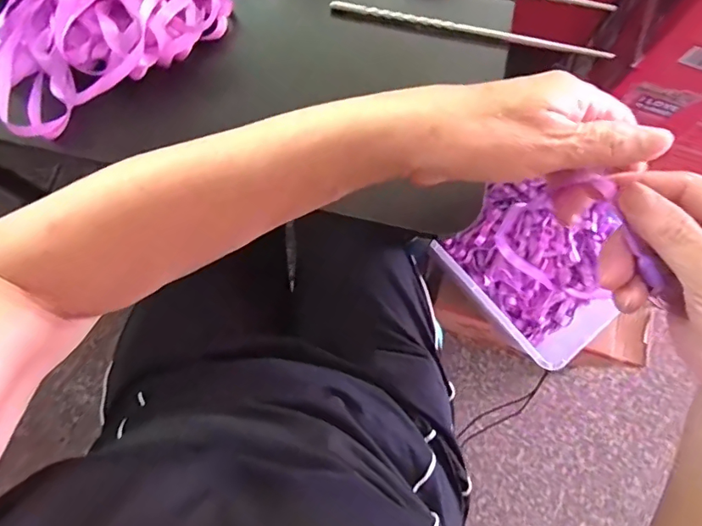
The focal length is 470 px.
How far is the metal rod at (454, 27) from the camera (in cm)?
37.6
